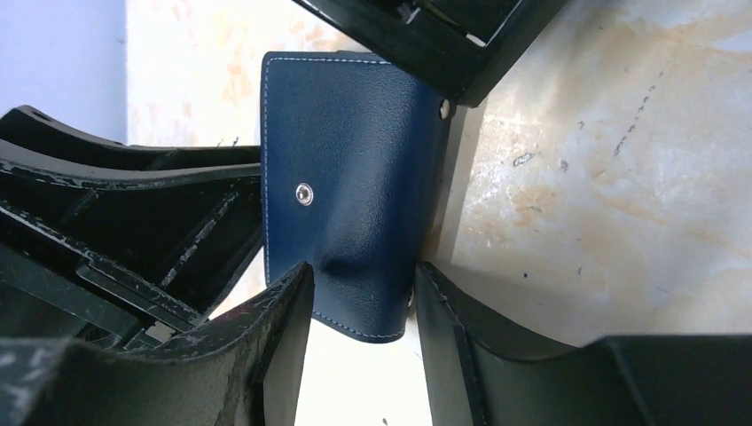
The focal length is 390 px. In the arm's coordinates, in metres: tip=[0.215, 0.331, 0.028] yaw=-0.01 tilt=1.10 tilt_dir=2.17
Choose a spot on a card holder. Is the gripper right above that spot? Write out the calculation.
Card holder: at (355, 151)
Spot straight below the gripper: (366, 268)
Gap right in the picture ≈ 0.008 m (measured parallel to the ground, though from here the point appears left of the landing spot)
Gap up in the picture ≈ 0.043 m
Picture right, in the arm's axes = (cos(yaw), sin(yaw)) = (cos(-0.01), sin(-0.01)) = (1.000, -0.010)
Picture up, in the arm's axes = (-sin(yaw), cos(yaw)) = (0.010, 1.000)
Move = gap right * picture right + gap up * picture up = 0.008 * (1.000, -0.010) + 0.043 * (0.010, 1.000) = (0.008, 0.043) m
New position = tip + move = (0.215, 0.331) + (0.008, 0.043) = (0.223, 0.374) m
Length of the move = sqrt(0.008^2 + 0.043^2) = 0.044 m
Lined up (within 0.02 m)? 0.044 >= 0.02, so no
